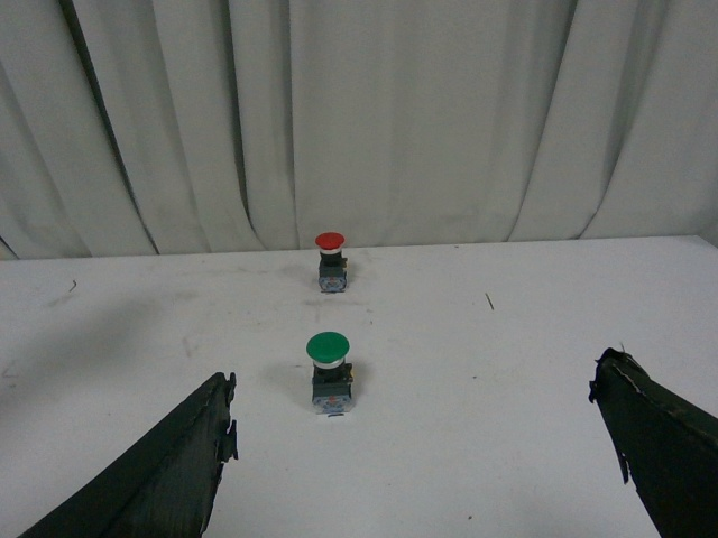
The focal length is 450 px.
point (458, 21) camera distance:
52.3 cm.
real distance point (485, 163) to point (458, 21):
18.7 cm.
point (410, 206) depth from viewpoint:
67.0 cm.
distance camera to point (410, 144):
61.0 cm.
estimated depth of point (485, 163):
63.0 cm.
